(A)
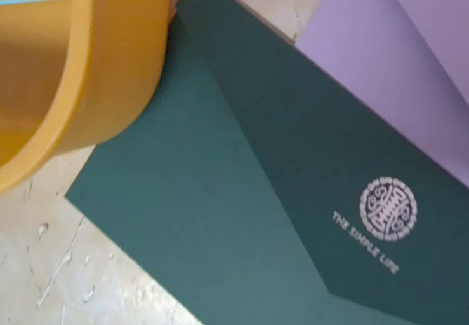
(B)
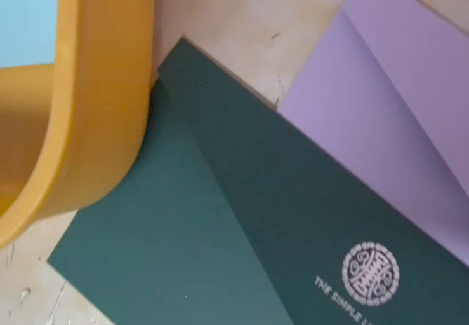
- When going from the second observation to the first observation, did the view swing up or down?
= down
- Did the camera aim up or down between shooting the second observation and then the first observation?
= down
